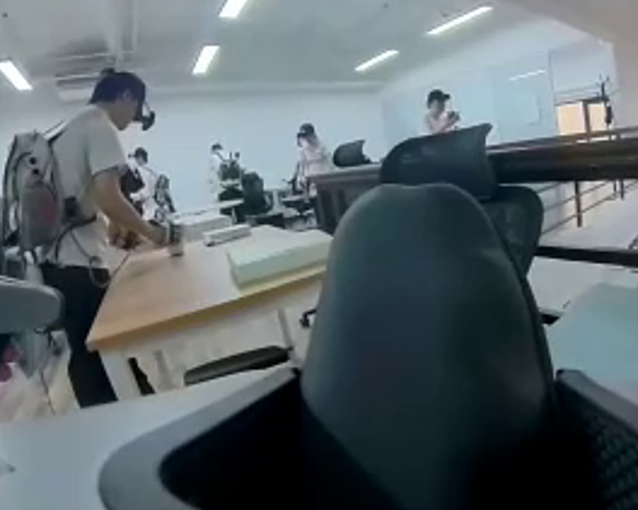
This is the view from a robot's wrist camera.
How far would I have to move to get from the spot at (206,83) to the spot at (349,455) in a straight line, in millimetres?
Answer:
5830mm
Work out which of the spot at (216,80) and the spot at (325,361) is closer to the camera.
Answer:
The spot at (325,361)
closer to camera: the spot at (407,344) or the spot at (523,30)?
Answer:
The spot at (407,344)
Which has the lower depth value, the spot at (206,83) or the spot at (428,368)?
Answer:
The spot at (428,368)
